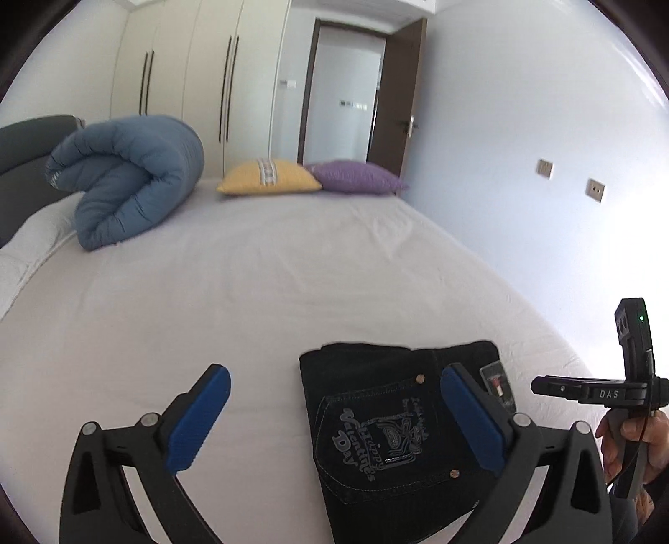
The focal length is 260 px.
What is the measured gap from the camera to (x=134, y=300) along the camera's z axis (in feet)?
1.36

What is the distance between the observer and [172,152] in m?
0.63

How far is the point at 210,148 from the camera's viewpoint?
6.796 feet

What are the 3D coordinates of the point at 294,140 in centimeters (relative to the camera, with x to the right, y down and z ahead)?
(-42.9, -165.1, 261.3)

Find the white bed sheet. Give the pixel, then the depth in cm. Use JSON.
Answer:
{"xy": [251, 293], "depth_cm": 48.5}

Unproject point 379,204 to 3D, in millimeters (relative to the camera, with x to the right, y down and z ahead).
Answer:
(200, -334, 1036)

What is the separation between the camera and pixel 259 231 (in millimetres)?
719

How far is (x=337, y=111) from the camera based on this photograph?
2789mm

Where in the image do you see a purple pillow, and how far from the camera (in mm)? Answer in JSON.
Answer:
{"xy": [359, 178], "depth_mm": 1083}

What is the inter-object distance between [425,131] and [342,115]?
146.9cm

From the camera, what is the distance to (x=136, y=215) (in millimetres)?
609

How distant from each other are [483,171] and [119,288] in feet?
6.35

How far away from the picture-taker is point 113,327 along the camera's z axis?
0.35 meters

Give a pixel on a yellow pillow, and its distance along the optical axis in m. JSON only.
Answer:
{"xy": [267, 178], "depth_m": 0.982}

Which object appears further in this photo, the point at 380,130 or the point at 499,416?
the point at 380,130

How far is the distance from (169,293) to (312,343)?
311 mm

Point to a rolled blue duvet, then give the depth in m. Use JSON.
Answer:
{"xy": [125, 184], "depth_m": 0.599}

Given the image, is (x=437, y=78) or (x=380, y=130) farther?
(x=380, y=130)

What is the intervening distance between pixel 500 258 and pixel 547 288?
0.41 metres

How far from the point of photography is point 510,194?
3.992ft

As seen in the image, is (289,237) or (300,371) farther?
(289,237)
